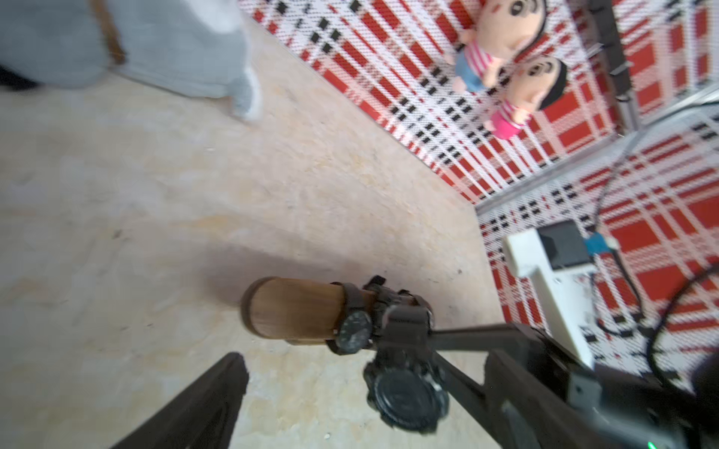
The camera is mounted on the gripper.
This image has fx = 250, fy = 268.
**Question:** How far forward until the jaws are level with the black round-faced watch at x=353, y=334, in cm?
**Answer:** 11.5 cm

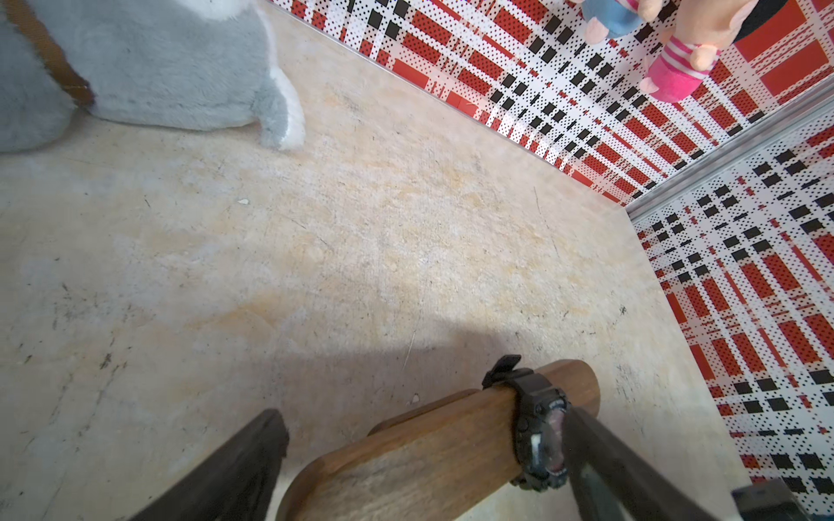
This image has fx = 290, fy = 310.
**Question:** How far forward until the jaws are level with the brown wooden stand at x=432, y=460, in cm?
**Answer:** 3.1 cm

